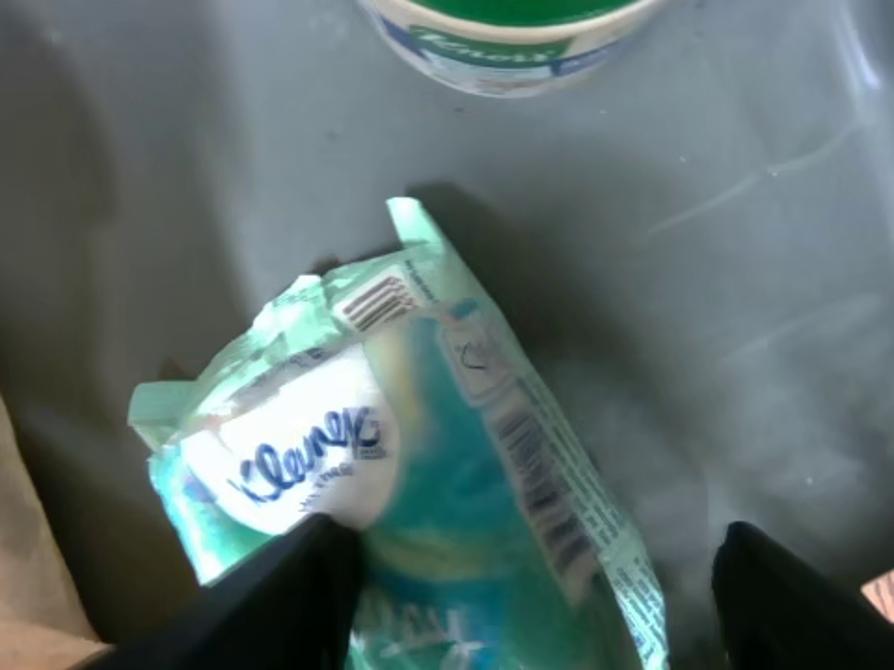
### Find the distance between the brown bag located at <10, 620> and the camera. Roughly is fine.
I'd estimate 129 mm.

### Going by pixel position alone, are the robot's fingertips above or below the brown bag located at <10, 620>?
In the photo, the robot's fingertips are above the brown bag located at <10, 620>.

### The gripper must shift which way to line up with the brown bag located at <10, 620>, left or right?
Left, I think.

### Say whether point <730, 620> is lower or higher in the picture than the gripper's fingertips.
In the picture, point <730, 620> appears lower than the gripper's fingertips.

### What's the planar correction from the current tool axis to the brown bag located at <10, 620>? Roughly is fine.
In the gripper's frame, pointing the fingers straight at the brown bag located at <10, 620> calls for a shift of 111 mm to the left and 39 mm down.

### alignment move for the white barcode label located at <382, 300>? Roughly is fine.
26 mm to the left and 30 mm up to line up with the white barcode label located at <382, 300>.

